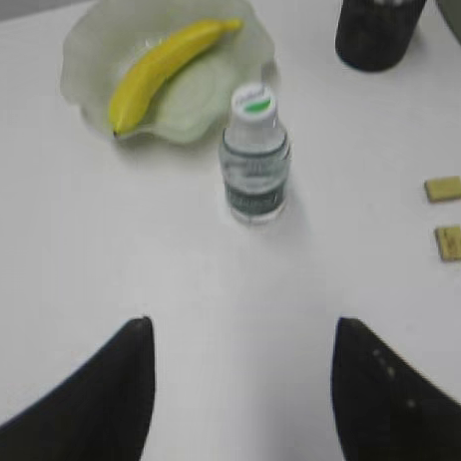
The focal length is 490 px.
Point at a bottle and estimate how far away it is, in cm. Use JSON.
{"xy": [255, 145], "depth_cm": 35.0}
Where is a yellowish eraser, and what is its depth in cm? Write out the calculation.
Location: (451, 241)
Endpoints: (447, 226), (455, 260)
Size in pixels = sqrt((455 - 447)**2 + (260 - 226)**2) = 35 px
Actual size ~ 3.2 cm
Depth = focal length * actual size / size in pixels = 490 * 3.2 / 35 = 44.8 cm
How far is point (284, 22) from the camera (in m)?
0.568
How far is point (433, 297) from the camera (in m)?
0.440
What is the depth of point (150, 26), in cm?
55.8
